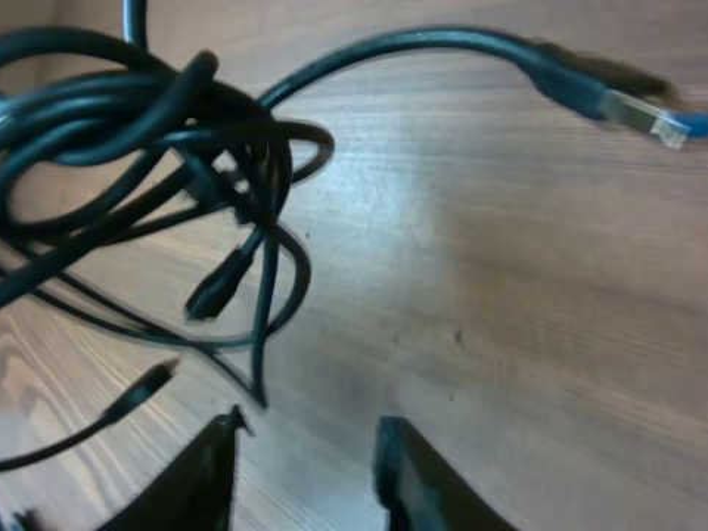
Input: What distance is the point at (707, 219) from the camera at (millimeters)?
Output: Maybe 215 mm.
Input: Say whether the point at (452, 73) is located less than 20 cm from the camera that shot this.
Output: nope
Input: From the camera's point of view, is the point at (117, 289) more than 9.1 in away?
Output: yep
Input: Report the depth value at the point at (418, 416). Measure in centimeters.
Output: Estimated at 27.5 cm.
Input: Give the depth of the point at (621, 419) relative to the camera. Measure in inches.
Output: Estimated at 8.7 in.
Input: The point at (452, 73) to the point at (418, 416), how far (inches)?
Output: The distance is about 8.1 in.
